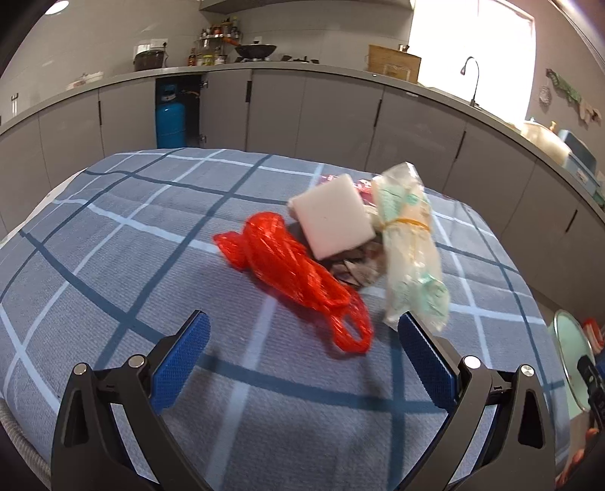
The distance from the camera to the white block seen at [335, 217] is 19cm.
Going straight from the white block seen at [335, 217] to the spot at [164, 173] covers 32cm.
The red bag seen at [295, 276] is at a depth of 16cm.
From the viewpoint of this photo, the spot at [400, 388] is 13cm away.
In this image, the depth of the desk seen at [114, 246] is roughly 19cm.
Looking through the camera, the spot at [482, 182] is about 86cm away.
